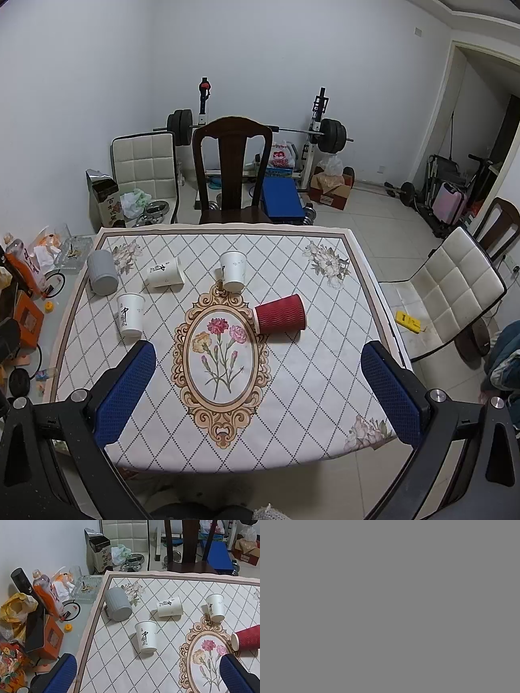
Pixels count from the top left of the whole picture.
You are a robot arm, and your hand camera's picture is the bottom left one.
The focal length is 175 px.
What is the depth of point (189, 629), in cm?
60.4
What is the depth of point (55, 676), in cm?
8.6
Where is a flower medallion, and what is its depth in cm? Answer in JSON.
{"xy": [209, 663], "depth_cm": 51.5}
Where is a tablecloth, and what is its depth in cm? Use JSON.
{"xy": [117, 683], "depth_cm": 48.5}
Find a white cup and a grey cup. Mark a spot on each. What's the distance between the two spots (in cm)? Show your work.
White cup: at (170, 607), depth ~ 60.6 cm
Grey cup: at (117, 604), depth ~ 60.4 cm
Difference in the image plane ~ 18.6 cm
Depth difference = 60.6 - 60.4 = 0.2 cm
Straight-line distance = sqrt(difference in the image plane**2 + depth difference**2) = sqrt(18.6**2 + 0.2**2) = 18.6 cm
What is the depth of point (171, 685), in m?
0.477
